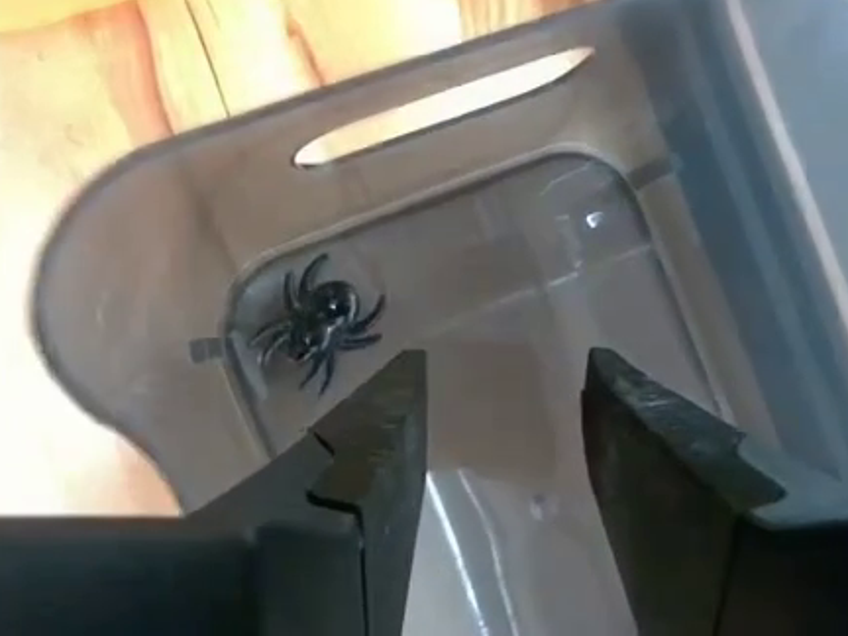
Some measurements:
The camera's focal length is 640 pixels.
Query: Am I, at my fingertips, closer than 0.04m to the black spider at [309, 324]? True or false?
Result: False.
